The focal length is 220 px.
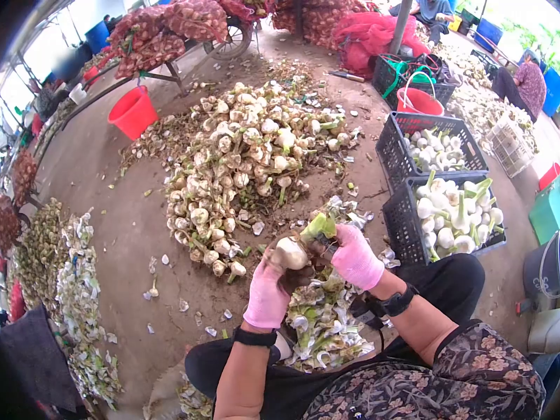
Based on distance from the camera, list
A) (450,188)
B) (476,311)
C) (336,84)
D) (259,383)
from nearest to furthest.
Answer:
(259,383) → (450,188) → (476,311) → (336,84)

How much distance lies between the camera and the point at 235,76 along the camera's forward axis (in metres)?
1.236

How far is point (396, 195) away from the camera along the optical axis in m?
0.680

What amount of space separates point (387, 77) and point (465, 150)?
0.611 m

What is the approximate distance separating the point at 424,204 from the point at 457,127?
0.599 meters

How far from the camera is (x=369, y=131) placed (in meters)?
0.933

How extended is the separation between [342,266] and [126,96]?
1.387 m

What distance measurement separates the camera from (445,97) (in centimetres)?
89.1

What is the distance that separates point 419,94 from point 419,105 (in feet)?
0.220

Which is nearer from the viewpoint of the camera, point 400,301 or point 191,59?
point 400,301

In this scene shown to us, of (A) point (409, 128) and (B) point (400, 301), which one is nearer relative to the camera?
(B) point (400, 301)

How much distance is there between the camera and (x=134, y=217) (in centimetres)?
91.9

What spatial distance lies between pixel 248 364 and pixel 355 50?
5.258ft

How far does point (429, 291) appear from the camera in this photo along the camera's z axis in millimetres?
372

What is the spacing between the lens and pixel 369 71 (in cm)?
104.4

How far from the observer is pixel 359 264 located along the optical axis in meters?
0.269

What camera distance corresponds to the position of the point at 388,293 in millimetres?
269

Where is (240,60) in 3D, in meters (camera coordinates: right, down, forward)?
(-0.331, -1.135, 1.333)

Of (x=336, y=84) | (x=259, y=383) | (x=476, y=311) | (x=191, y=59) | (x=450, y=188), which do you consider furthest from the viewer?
(x=191, y=59)

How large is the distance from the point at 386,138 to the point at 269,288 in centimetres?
77.8

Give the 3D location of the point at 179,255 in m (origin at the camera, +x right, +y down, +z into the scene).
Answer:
(-0.424, 0.189, 0.818)

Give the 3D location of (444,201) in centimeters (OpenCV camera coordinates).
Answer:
(48.5, -2.4, 50.2)

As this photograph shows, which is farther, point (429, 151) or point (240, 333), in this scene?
point (429, 151)
